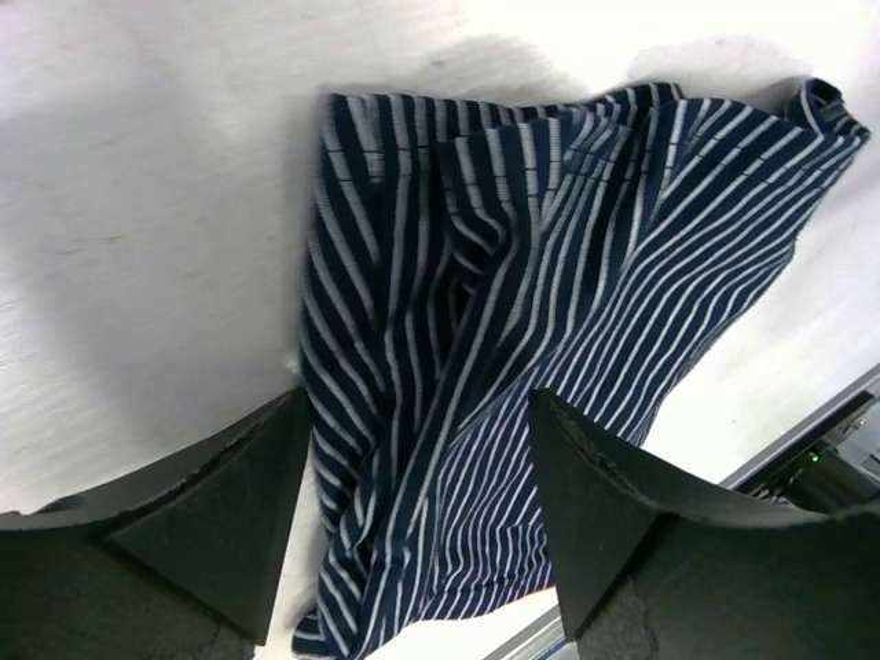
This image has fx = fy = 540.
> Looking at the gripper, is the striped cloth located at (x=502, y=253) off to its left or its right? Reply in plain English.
My answer: right.
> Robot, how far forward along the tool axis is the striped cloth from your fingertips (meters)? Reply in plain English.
0.015 m more.
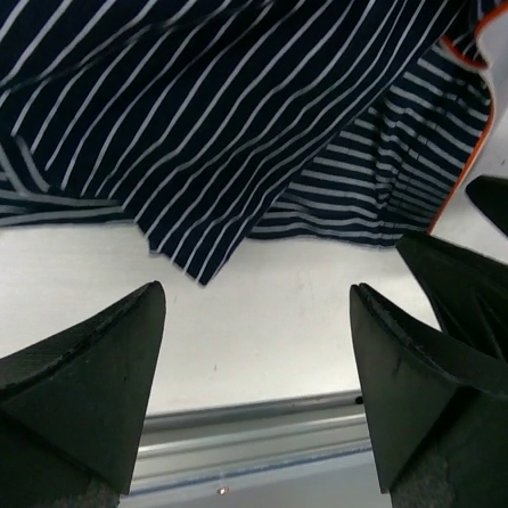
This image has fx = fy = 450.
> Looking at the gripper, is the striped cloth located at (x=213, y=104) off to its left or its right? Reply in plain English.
My answer: left.
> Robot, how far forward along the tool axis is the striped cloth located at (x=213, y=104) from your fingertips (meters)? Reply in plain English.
0.042 m more.
